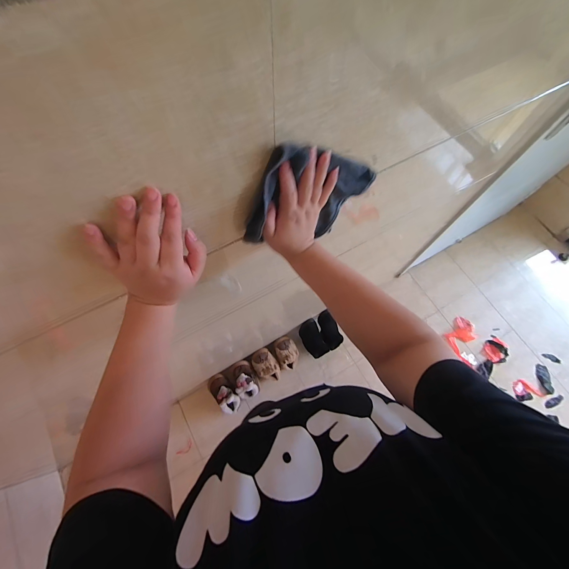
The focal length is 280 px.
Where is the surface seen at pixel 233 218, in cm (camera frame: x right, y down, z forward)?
(-7.0, -9.0, 38.2)

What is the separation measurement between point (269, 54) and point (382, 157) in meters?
0.268

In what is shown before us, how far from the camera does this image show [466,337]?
158.1 cm

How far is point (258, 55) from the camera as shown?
222 millimetres

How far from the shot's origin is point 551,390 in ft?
5.171

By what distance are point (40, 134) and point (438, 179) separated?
2.082 meters

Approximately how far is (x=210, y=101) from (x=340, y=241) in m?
1.897

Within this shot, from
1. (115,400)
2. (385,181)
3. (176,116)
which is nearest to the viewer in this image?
(176,116)

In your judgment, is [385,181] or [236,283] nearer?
[236,283]

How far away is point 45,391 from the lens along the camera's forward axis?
140.4cm

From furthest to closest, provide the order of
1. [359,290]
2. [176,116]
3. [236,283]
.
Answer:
[236,283], [359,290], [176,116]

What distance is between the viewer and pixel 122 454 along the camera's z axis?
0.300 meters

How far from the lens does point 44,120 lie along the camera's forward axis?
0.186 metres

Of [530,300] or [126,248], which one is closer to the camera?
[126,248]

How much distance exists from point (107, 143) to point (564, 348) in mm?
2333

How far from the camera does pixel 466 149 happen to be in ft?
6.507

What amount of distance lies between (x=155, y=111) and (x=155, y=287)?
7.27 inches

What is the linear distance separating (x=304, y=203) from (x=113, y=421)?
356mm

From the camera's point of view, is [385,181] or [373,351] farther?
[385,181]

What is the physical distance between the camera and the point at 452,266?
5.599ft

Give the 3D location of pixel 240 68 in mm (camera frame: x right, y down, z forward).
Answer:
(-35, -174, 223)

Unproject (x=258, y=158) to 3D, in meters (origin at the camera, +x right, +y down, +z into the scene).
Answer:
(-0.030, -0.142, 0.314)

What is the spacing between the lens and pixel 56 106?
0.182 meters
